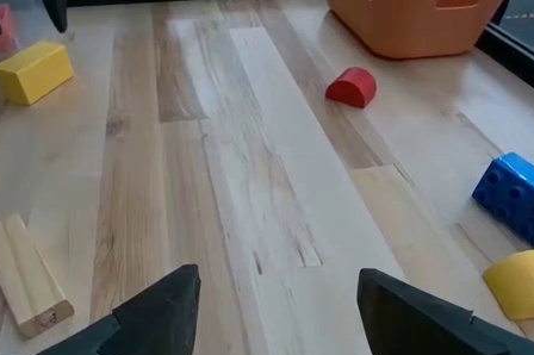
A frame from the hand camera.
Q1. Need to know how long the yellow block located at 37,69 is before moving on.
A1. 6.5 cm

